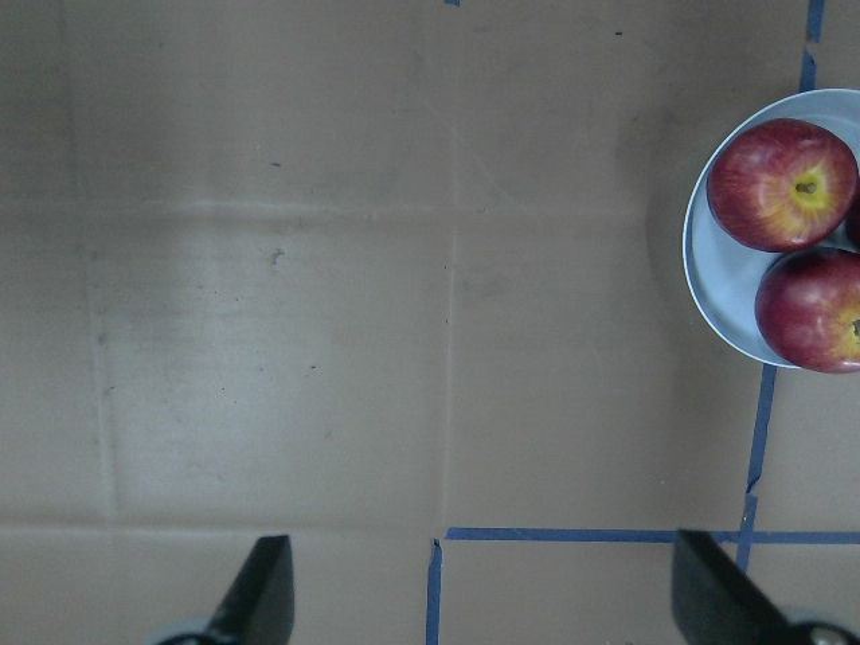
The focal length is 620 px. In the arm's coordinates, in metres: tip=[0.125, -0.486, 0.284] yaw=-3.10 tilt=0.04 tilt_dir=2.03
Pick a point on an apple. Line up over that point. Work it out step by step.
Apple: pixel (784, 180)
Where the gripper would land: (446, 350)
Gap right in the image ~ 0.191 m
Gap up in the image ~ 0.108 m
Image right, in the arm's axes = (cos(yaw), sin(yaw)) = (cos(-3.10), sin(-3.10)) = (-0.999, -0.042)
Image up, in the arm's axes = (-sin(yaw), cos(yaw)) = (0.042, -0.999)
Move = gap right * image right + gap up * image up = 0.191 * (-0.999, -0.042) + 0.108 * (0.042, -0.999) = (-0.186, -0.116) m
New position = tip + move = (0.125, -0.486) + (-0.186, -0.116) = (-0.061, -0.602) m
Distance to move = sqrt((-0.186)**2 + (-0.116)**2) = 0.219 m
Lined up before the move (within 0.02 m)? 0.219 >= 0.02, so no
